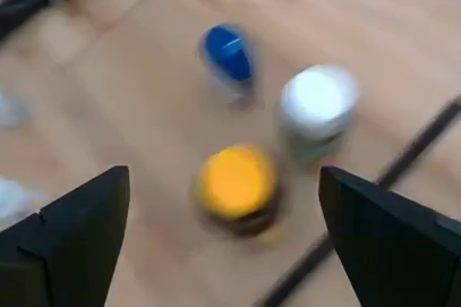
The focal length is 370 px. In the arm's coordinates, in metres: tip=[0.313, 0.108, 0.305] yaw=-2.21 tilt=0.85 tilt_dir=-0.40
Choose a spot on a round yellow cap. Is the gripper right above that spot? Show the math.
Round yellow cap: pixel (238, 176)
Spot straight below the gripper: (281, 264)
Offset right in the image ≈ -0.017 m
Offset up in the image ≈ 0.047 m
Image right, in the arm's axes = (cos(yaw), sin(yaw)) = (cos(-2.21), sin(-2.21)) = (-0.597, -0.803)
Image up, in the arm's axes = (-sin(yaw), cos(yaw)) = (0.803, -0.597)
Move = offset right × image right + offset up × image up = -0.017 × (-0.597, -0.803) + 0.047 × (0.803, -0.597) = (0.048, -0.014) m
Target = tip + move = (0.313, 0.108) + (0.048, -0.014) = (0.361, 0.094) m
Distance to move = √(0.048² + (-0.014)²) = 0.050 m
Lined up (within 0.02 m)? 0.050 ≥ 0.02, so no
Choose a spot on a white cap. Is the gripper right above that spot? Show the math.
White cap: pixel (318, 97)
Spot straight below the gripper: (281, 264)
Offset right in the image ≈ 0.046 m
Offset up in the image ≈ 0.112 m
Image right, in the arm's axes = (cos(yaw), sin(yaw)) = (cos(-2.21), sin(-2.21)) = (-0.597, -0.803)
Image up, in the arm's axes = (-sin(yaw), cos(yaw)) = (0.803, -0.597)
Move = offset right × image right + offset up × image up = 0.046 × (-0.597, -0.803) + 0.112 × (0.803, -0.597) = (0.062, -0.104) m
Target = tip + move = (0.313, 0.108) + (0.062, -0.104) = (0.375, 0.004) m
Distance to move = √(0.062² + (-0.104)²) = 0.121 m
Lined up (within 0.02 m)? 0.121 ≥ 0.02, so no
